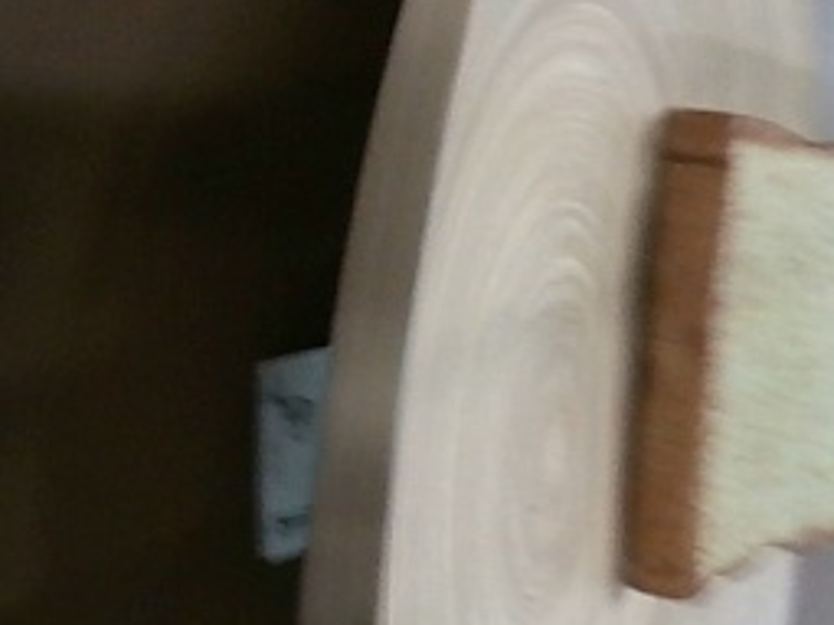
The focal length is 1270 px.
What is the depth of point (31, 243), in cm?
18.0
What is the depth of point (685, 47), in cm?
27.8
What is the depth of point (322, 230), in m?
0.23
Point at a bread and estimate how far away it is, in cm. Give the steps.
Position in the image: (793, 292)
Edges: (771, 544), (808, 143)
Size in the image = √((808 - 771)² + (544 - 143)²) = 403 px
True size ≈ 9.8 cm
Depth = focal length · true size / size in the image = 1270 · 9.8 / 403 = 30.9 cm
